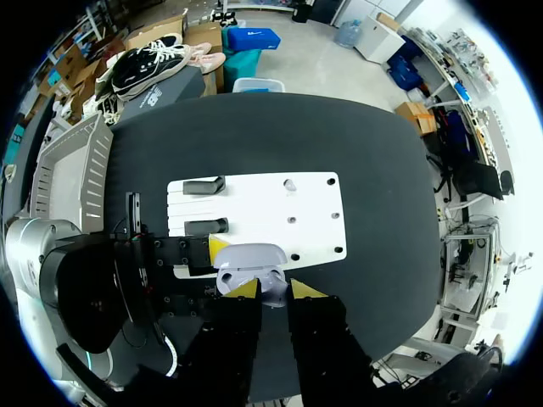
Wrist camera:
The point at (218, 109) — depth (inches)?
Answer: Approx. 11.6 inches
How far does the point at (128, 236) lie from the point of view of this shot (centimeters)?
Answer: Approx. 10.0 centimeters
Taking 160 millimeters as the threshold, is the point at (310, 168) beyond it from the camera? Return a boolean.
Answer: True
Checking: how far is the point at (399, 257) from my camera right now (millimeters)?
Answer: Approx. 337 millimeters
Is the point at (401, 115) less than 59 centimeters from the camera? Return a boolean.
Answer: False
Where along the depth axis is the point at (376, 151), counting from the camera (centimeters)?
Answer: Approx. 35.0 centimeters
